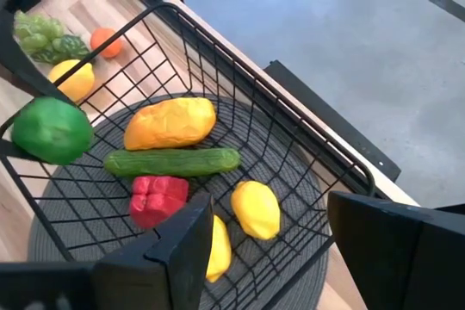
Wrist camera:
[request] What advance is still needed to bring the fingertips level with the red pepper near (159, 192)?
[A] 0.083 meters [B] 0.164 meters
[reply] B
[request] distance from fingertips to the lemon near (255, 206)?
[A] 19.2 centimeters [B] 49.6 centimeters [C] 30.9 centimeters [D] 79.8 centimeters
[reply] A
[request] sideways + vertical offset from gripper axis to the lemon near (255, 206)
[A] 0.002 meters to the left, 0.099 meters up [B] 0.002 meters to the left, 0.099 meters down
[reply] B
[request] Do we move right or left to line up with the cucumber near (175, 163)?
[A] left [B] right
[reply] A
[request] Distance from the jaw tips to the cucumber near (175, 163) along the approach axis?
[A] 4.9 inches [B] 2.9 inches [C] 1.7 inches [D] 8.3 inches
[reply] D
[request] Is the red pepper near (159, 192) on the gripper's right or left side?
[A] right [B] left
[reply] B
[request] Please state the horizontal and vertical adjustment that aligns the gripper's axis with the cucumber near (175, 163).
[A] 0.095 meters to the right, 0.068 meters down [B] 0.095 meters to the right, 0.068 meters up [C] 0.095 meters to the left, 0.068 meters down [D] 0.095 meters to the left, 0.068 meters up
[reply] C
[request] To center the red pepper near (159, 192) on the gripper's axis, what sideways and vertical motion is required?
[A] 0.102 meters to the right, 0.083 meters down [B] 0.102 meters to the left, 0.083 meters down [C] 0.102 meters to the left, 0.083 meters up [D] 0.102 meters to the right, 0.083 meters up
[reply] B
